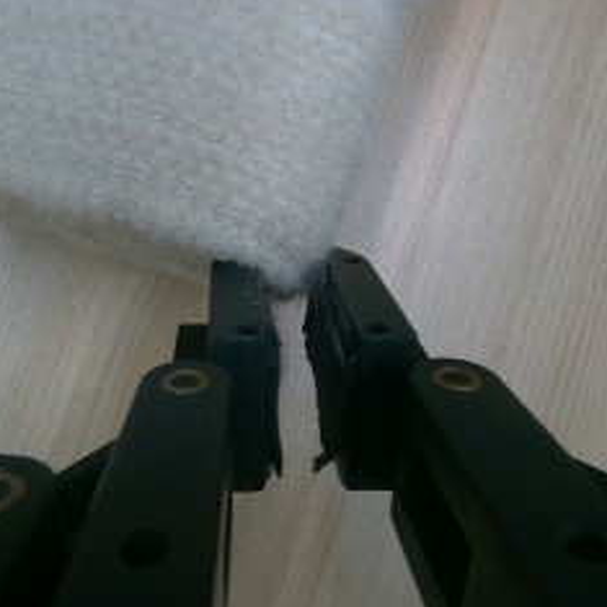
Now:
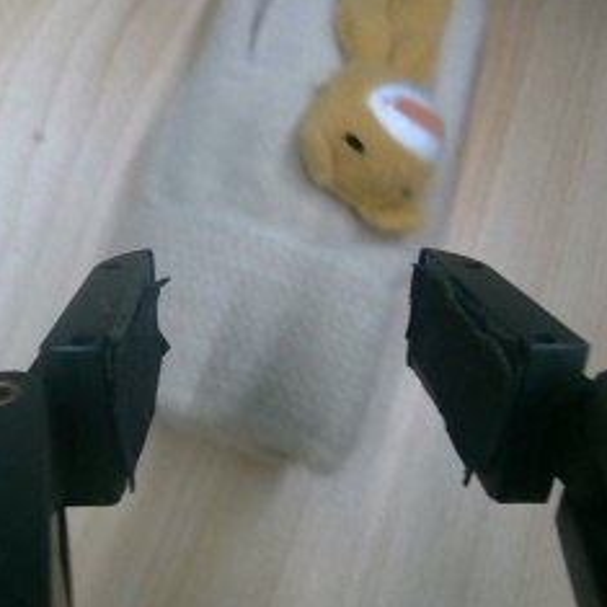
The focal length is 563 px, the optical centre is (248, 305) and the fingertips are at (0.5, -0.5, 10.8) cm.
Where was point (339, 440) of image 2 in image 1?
[304, 244]
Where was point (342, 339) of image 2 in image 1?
[311, 85]
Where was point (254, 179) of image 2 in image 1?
out of view
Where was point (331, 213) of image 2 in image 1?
out of view
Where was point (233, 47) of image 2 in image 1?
out of view
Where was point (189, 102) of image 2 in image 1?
out of view
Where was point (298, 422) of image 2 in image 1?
[239, 214]
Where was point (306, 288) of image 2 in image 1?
out of view
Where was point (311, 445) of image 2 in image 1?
[260, 251]
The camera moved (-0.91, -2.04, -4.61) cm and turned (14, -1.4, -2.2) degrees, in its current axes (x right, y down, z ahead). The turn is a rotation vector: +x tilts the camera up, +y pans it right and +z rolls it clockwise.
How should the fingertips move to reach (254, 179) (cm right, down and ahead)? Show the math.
Same point in image 1: out of view, so can't triangulate
Depth ≈ 16.2 cm
Right of the camera = (x - centre x) * depth / focal length = (254 - 248) * 16.2 / 563 = 0.2 cm
Down from the camera = (y - centre y) * depth / focal length = (179 - 305) * 16.2 / 563 = -3.6 cm
From the fingertips = (right, down, depth) - fingertips = (0.2, -3.6, 16.2) - (0.5, -0.5, 10.8) = (-0.3, -3.1, 5.4) cm
Between the fingers? no
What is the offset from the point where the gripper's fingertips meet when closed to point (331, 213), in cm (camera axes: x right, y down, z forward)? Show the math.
Same point in image 1: out of view, so can't triangulate
Depth ≈ 16.3 cm
Right of the camera = (x - centre x) * depth / focal length = (331 - 248) * 16.3 / 563 = 2.4 cm
Down from the camera = (y - centre y) * depth / focal length = (213 - 305) * 16.3 / 563 = -2.7 cm
From the fingertips = (right, down, depth) - fingertips = (2.4, -2.7, 16.3) - (0.5, -0.5, 10.8) = (1.9, -2.2, 5.5) cm
Between the fingers? no
